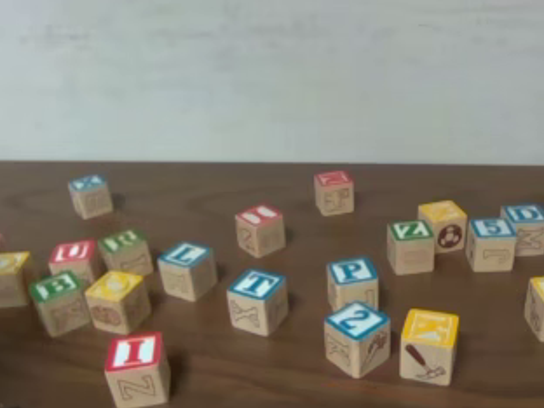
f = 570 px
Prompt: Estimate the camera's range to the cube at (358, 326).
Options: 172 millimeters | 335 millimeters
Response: 335 millimeters

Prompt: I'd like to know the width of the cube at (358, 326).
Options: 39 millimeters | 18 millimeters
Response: 39 millimeters

